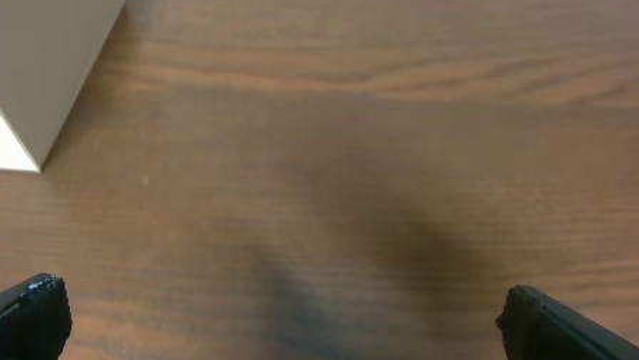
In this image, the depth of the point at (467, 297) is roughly 10 inches.
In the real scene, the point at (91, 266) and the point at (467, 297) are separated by 8 inches, point to point.
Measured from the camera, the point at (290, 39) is 14 inches away.
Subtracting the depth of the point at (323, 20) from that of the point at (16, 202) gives -5 inches.
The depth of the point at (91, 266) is 9 inches.
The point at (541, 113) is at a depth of 13 inches.
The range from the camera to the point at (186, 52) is 13 inches.
